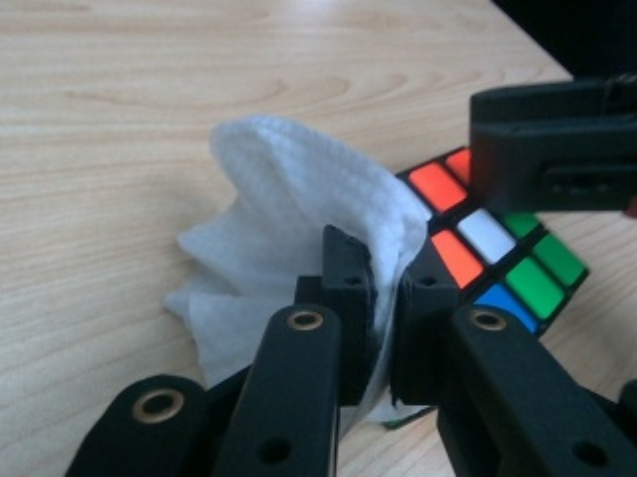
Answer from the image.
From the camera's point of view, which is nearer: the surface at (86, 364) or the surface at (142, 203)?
surface at (86, 364)

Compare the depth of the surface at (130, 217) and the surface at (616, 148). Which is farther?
surface at (130, 217)

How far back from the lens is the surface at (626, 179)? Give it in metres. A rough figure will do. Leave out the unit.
0.10

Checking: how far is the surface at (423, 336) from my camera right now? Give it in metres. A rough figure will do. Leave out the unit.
0.08

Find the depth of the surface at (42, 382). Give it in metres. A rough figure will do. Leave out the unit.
0.11

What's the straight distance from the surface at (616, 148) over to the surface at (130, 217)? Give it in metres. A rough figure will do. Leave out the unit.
0.14

